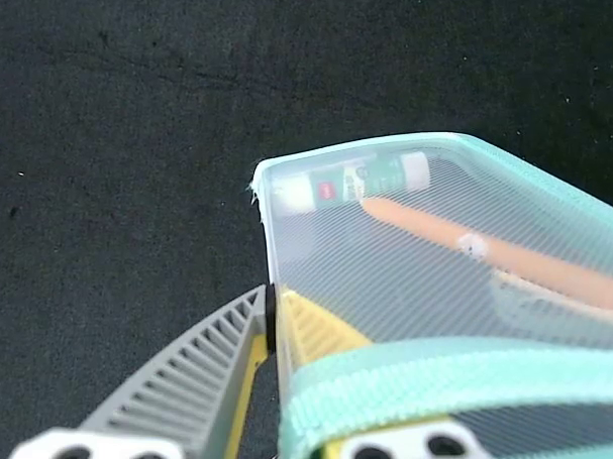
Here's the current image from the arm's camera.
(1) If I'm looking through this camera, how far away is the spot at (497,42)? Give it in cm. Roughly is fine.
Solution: Around 26 centimeters.
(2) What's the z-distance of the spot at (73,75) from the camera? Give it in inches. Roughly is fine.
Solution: Around 10 inches.
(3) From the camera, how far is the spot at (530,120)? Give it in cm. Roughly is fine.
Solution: Around 26 centimeters.
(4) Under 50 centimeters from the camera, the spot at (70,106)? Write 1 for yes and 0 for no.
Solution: 1
